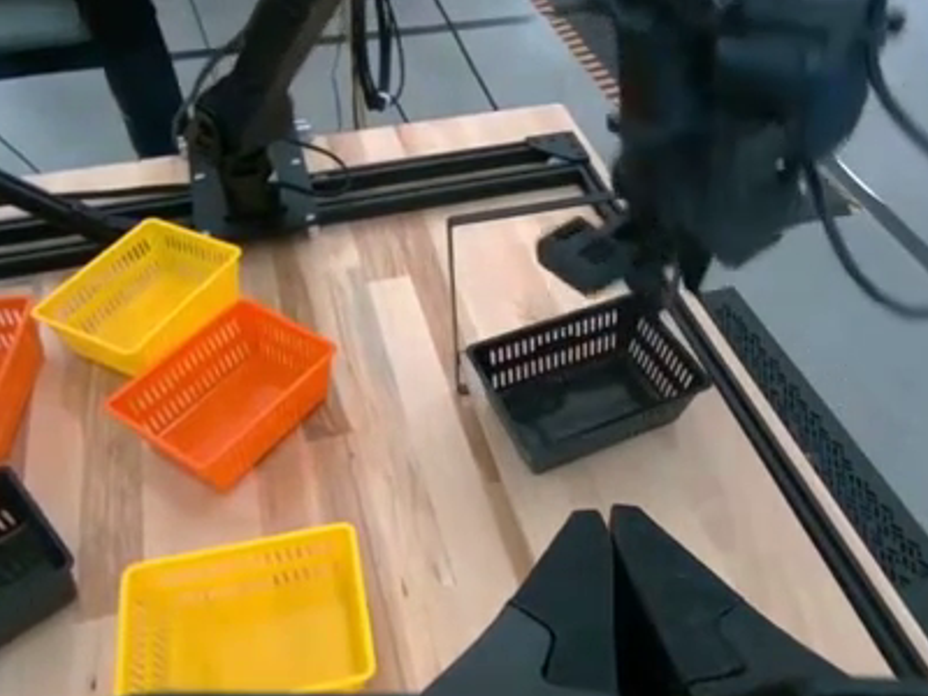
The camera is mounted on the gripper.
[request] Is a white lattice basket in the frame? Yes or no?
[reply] No
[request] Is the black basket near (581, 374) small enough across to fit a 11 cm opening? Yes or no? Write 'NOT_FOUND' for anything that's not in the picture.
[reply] No
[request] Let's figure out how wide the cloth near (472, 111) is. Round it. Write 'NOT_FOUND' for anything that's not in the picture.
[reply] NOT_FOUND
